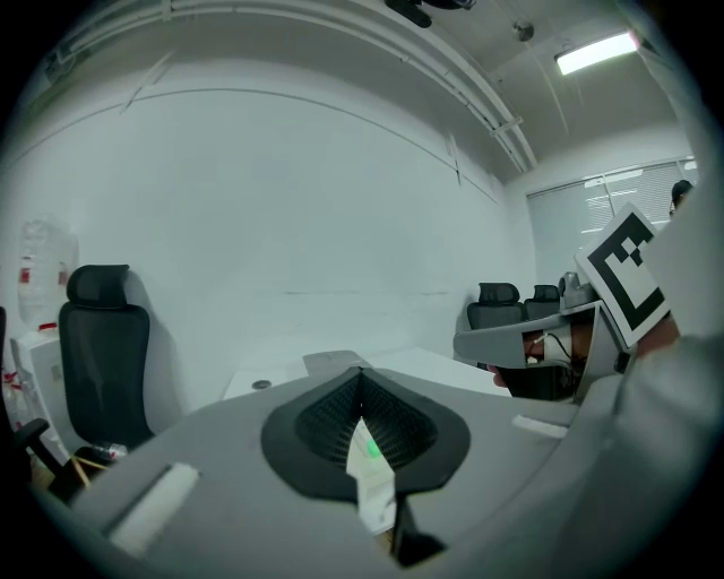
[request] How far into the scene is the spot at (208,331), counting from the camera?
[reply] Roughly 49.6 centimetres from the viewpoint.
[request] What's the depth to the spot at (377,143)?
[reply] 89.4 centimetres from the camera.
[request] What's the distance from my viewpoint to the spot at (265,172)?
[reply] 60.4 centimetres or so.
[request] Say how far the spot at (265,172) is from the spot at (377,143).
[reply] Straight line: 72.4 centimetres.
